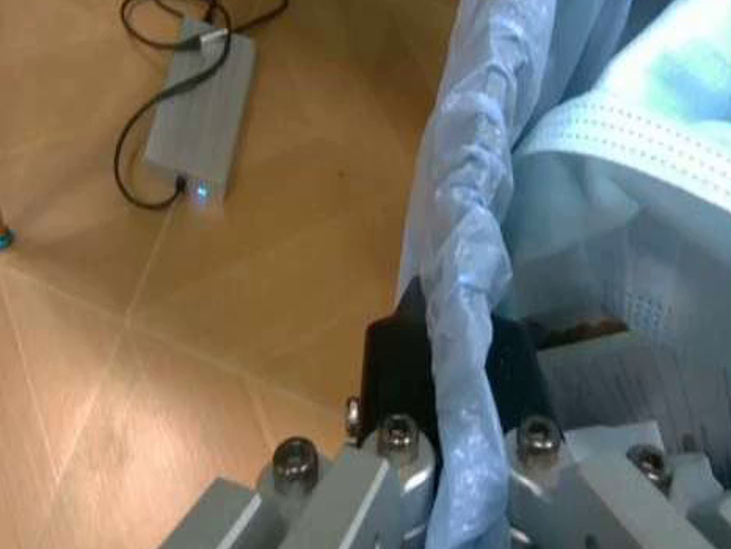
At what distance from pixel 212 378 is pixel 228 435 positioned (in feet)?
0.248

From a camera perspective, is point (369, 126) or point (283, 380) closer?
point (283, 380)

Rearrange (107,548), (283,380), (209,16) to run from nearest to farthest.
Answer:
(107,548)
(283,380)
(209,16)

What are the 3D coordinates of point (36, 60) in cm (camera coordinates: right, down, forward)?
(-57.7, -28.2, 95.3)

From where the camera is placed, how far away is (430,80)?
116.5 cm

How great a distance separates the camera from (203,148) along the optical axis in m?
0.932

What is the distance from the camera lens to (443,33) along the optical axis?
121.7cm

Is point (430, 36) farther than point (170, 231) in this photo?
Yes

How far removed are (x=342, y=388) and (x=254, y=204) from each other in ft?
0.996

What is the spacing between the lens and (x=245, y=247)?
3.086 ft

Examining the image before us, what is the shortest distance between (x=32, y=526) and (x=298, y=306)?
1.507ft

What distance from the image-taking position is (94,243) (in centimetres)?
88.0

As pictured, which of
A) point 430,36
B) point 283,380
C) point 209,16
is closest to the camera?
point 283,380

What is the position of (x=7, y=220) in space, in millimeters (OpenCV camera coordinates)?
(-572, -64, 860)

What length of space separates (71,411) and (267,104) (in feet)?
1.767

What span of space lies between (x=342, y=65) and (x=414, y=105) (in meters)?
0.167

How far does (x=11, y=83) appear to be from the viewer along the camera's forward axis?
931 millimetres

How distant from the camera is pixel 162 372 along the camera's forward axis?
0.843m

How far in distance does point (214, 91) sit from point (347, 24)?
1.113 ft

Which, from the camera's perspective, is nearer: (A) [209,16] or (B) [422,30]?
(A) [209,16]

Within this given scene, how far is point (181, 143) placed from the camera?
92.4 centimetres

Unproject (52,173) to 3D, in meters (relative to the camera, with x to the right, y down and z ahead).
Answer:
(-0.523, -0.126, 0.899)

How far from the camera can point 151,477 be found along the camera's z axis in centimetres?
79.4
